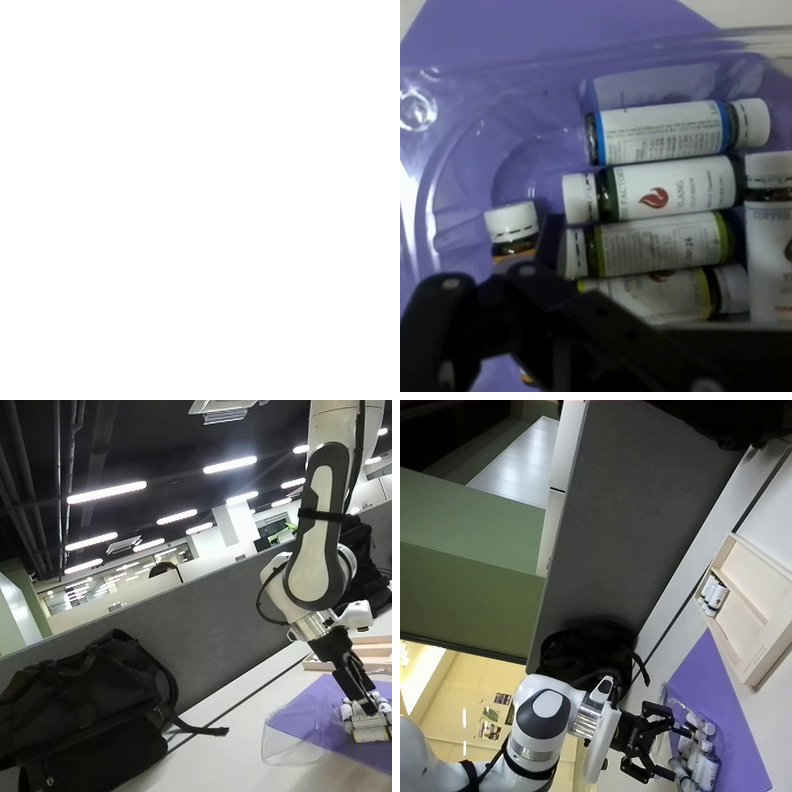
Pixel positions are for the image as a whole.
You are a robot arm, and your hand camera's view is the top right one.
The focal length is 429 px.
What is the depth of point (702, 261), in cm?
18.9
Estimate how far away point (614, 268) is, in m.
0.19
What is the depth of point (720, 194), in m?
0.18
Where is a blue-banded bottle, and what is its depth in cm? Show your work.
Location: (665, 133)
Edges: (586, 140), (770, 121)
Size in the image = sqrt((770 - 586)**2 + (140 - 121)**2) = 185 px
Actual size ~ 8.0 cm
Depth = focal length * actual size / size in the image = 429 * 8.0 / 185 = 18.6 cm
